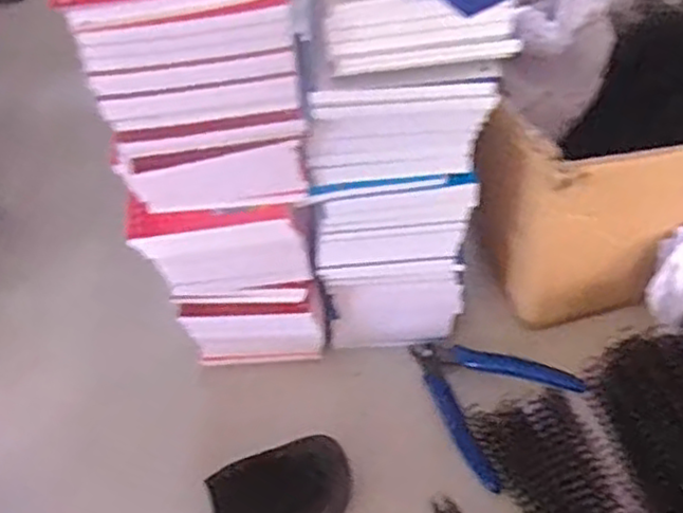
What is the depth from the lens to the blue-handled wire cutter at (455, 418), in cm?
48.3
